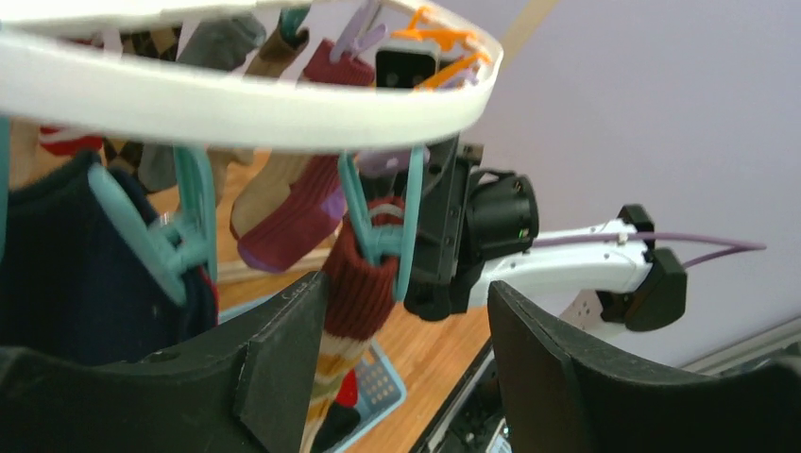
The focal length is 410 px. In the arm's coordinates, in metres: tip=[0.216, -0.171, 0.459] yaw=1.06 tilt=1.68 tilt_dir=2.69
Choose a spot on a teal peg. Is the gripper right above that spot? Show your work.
Teal peg: pixel (379, 235)
Spot straight below the gripper: (370, 321)
Error right in the image ≈ -0.009 m (measured parallel to the ground, though from here the point appears right of the landing spot)
Error up in the image ≈ 0.028 m
Image right, in the arm's axes = (cos(yaw), sin(yaw)) = (cos(1.06), sin(1.06)) = (0.489, 0.872)
Image up, in the arm's axes = (-sin(yaw), cos(yaw)) = (-0.872, 0.489)
Move = error right × image right + error up × image up = -0.009 × (0.489, 0.872) + 0.028 × (-0.872, 0.489) = (-0.029, 0.006) m
Goal = tip + move = (0.216, -0.171) + (-0.029, 0.006) = (0.187, -0.165) m
Length of the move = √((-0.029)² + 0.006²) = 0.030 m
Lined up (within 0.02 m)? 0.030 ≥ 0.02, so no
